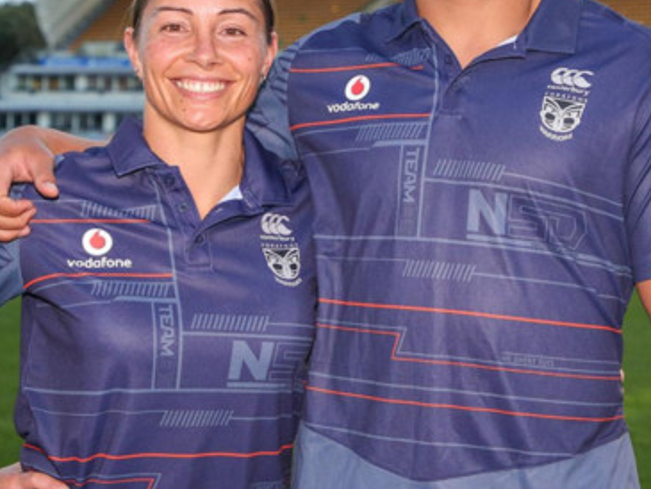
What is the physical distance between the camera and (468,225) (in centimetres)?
237

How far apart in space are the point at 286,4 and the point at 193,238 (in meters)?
51.5

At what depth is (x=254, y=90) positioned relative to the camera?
268 cm

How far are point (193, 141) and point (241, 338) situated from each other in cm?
43

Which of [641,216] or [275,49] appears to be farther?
[275,49]

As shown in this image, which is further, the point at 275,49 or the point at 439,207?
the point at 275,49

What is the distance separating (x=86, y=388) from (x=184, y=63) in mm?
674

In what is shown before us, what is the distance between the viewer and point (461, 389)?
2367 mm

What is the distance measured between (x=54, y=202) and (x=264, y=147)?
1.58ft

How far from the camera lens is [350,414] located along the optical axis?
2467mm

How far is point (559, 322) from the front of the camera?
2373mm

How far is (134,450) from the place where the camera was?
2.47m

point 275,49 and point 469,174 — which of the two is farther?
point 275,49

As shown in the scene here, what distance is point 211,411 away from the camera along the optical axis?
2.49m

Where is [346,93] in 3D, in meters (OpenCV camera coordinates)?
(0.04, -0.31, 2.61)

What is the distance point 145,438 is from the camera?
247cm

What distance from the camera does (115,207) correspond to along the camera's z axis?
8.34ft

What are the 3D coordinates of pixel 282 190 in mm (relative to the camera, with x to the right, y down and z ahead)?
(-88, -113, 2652)

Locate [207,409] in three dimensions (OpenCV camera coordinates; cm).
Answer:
(-22, 31, 249)

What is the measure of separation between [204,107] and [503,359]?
31.3 inches

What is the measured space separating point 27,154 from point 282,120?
0.57 metres
